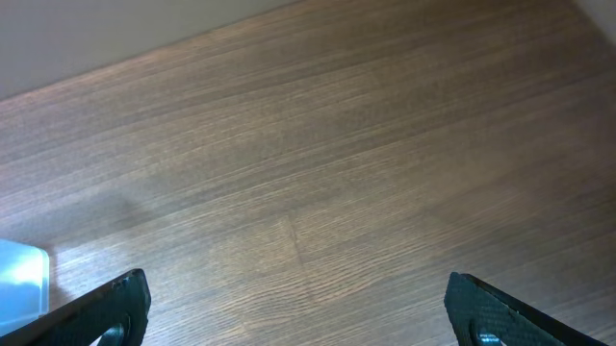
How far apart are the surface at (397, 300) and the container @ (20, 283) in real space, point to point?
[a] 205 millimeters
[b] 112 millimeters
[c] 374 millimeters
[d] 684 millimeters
c
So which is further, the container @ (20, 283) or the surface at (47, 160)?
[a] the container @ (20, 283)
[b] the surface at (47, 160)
b
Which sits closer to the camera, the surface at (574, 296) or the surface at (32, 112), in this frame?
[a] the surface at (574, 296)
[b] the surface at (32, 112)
a
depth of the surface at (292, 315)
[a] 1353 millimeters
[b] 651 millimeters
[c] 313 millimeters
c
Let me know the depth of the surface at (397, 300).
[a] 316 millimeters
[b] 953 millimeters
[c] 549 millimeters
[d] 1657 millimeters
a
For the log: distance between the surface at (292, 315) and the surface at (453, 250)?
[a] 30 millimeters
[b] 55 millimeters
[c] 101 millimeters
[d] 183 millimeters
d
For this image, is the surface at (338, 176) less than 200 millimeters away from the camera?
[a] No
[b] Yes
a
